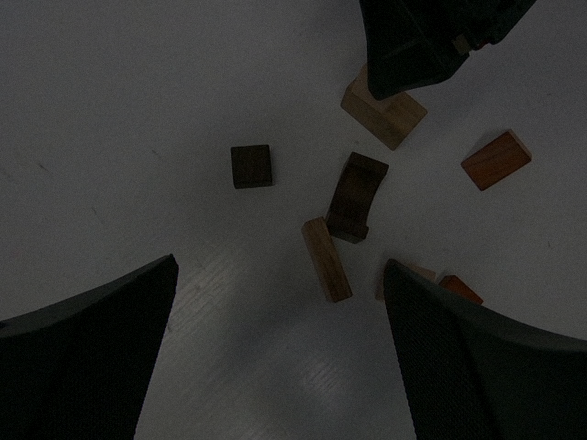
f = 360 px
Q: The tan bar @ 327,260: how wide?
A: The tan bar @ 327,260 is roughly 18 millimeters across.
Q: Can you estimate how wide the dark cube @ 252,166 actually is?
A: To grasp the dark cube @ 252,166, the gripper must open about 29 millimeters.
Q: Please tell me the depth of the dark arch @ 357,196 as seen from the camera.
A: In this image, the depth of the dark arch @ 357,196 is roughly 276 millimeters.
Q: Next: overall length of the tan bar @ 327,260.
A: The length of the tan bar @ 327,260 is about 59 millimeters.
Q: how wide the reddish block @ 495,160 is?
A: The width across the reddish block @ 495,160 works out to 29 millimeters.
